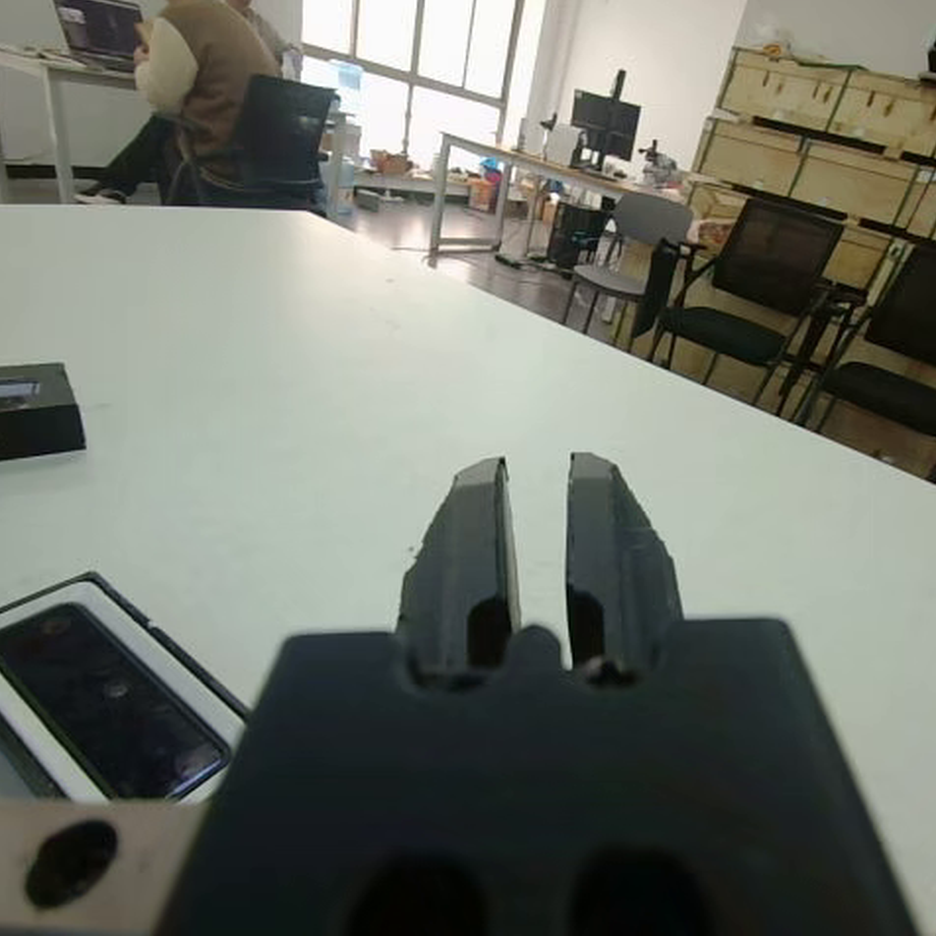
[request] What does the dark monitor seen at (x=612, y=120) measure across?
[reply] 46 cm
[request] How far does the dark monitor seen at (x=612, y=120) lie from the point of view of this shot?
[reply] 415 cm
